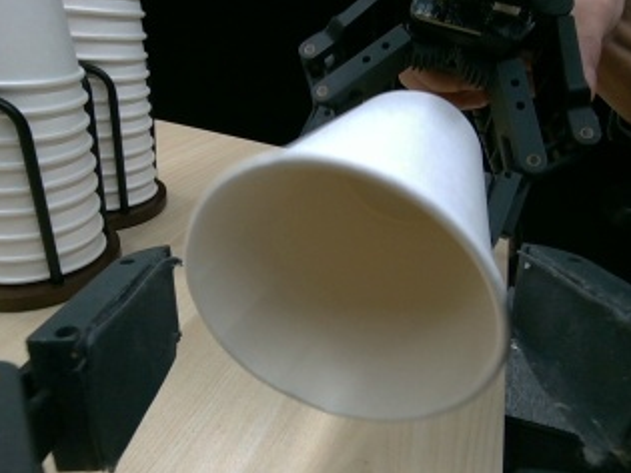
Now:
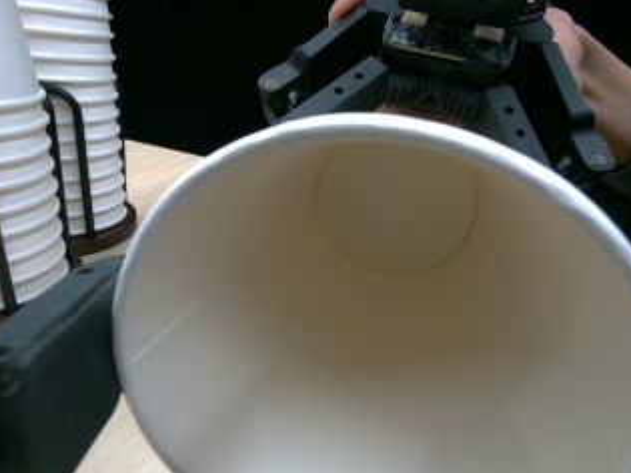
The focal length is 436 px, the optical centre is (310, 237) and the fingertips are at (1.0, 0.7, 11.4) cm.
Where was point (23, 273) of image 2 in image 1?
[66, 244]
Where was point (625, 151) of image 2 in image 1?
out of view
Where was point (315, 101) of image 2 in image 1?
[345, 69]
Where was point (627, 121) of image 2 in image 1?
out of view
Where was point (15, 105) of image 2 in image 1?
[57, 83]
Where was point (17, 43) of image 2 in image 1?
[58, 22]
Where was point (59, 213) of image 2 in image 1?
[97, 188]
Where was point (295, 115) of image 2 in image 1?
[328, 82]
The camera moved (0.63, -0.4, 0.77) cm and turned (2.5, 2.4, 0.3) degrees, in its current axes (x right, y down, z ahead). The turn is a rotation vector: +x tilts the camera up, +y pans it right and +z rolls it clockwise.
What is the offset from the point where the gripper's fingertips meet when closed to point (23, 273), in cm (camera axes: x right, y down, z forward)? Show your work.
Same point in image 1: (66, 244)
Lens distortion: small
Without the rotation = (66, 244) rotated by (-2.5, -2.4, -0.3) degrees = (41, 265)
Shift in x = 41 - 23 = 18 px
Pixels from centre = 41 - 310 = -269 px
Depth = (focal length × move right - pixels from centre × move ahead) / shift = (436 × 0.63 - (-269) × 0.77) / 18 = (274.68 - (-207.13)) / 18 = 481.81 / 18 = 26.8 cm
Right of the camera ≈ -17.8 cm
Down from the camera ≈ 2.3 cm
Offset = (right, down, depth) - fingertips = (-17.8, 2.3, 26.8) - (1.0, 0.7, 11.4) = (-18.8, 1.6, 15.4) cm
Would the fingertips close on that exact spot? no
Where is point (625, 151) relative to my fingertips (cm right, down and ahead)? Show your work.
Same point in image 1: out of view, so can't triangulate
Depth ≈ 26.7 cm
Right of the camera ≈ 19.5 cm
Down from the camera ≈ -5.3 cm
Offset = (right, down, depth) - fingertips = (19.5, -5.3, 26.7) - (1.0, 0.7, 11.4) = (18.5, -6.0, 15.3) cm
Would the fingertips close on that exact spot? no
